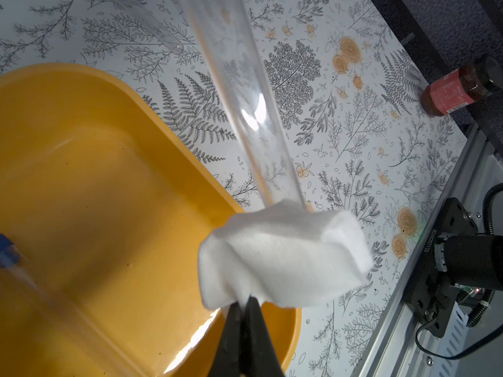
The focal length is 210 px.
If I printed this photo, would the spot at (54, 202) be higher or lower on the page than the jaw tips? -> Higher.
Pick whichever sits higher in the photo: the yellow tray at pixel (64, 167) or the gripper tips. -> The yellow tray at pixel (64, 167).
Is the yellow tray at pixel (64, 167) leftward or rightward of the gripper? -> Left.
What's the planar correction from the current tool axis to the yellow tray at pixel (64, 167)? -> Left: 14.6 cm, up: 2.1 cm.
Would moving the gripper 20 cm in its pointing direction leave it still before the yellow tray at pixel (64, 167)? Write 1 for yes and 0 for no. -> 0
